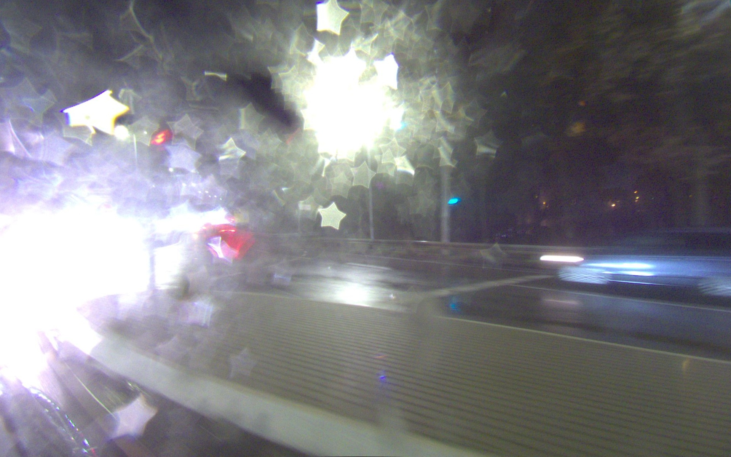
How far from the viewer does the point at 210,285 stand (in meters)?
9.85

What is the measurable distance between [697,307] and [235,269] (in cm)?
1270

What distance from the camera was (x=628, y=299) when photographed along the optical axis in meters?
8.26

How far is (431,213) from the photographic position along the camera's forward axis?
2197 centimetres

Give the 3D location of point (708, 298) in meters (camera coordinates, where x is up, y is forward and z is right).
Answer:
(-1.29, 7.12, 6.54)

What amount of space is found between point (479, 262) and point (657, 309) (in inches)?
263

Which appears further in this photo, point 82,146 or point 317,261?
point 82,146

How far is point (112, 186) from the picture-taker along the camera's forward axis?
25.2m

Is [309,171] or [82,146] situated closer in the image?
[82,146]

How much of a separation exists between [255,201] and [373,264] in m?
39.1

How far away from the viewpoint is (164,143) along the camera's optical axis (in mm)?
7894

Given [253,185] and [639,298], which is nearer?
[639,298]

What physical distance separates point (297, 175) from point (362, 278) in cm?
2708

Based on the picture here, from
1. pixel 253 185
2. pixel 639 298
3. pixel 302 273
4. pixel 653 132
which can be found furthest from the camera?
pixel 253 185

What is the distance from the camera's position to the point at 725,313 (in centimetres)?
713

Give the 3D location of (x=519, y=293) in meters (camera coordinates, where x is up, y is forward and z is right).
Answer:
(-1.36, 7.97, 3.36)

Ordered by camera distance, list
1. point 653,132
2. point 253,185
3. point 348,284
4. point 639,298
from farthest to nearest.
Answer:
point 253,185, point 653,132, point 348,284, point 639,298

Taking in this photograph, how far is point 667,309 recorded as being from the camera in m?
6.35

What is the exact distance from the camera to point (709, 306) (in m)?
7.15

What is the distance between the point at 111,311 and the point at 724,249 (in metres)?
29.8

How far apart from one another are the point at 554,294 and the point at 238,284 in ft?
24.5

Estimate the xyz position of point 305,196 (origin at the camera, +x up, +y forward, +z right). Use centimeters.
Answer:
(308, 3942, -564)

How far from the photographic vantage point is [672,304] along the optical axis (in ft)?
25.0
